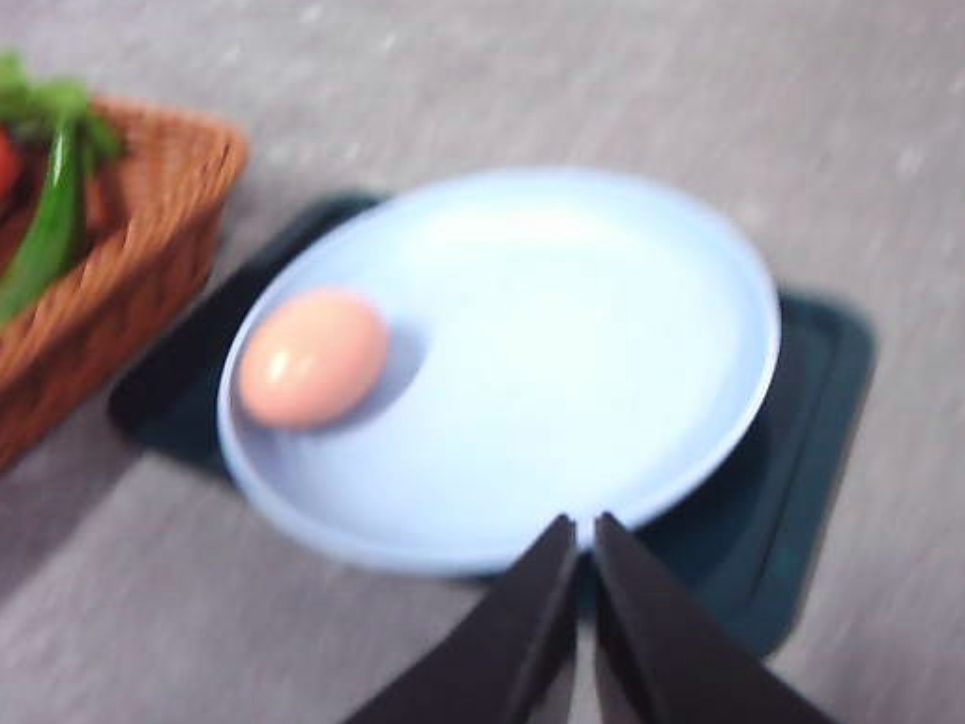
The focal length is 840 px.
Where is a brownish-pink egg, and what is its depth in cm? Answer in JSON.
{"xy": [313, 357], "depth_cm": 28.8}
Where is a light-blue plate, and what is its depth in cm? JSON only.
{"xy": [579, 317], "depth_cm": 33.8}
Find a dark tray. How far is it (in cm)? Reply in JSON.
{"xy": [739, 543], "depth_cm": 26.8}
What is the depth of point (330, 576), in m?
0.28
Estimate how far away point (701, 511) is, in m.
0.28
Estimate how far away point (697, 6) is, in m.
0.55
